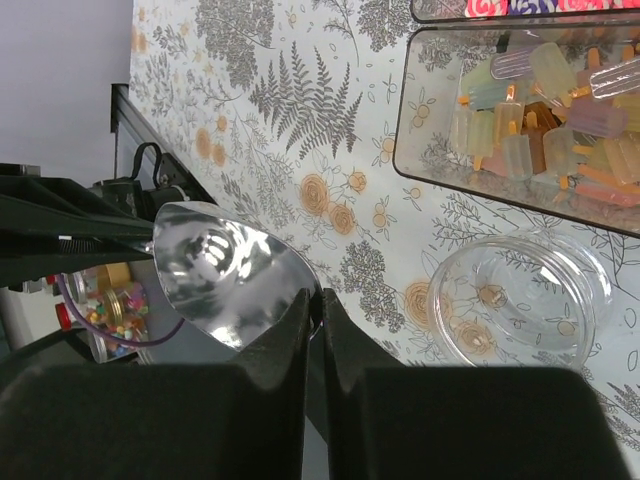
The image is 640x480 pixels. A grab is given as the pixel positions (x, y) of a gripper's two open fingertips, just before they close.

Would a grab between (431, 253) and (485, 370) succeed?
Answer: Yes

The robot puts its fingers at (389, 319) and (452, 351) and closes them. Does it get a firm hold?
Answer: No

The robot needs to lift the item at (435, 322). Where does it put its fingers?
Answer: [[422, 292], [455, 298]]

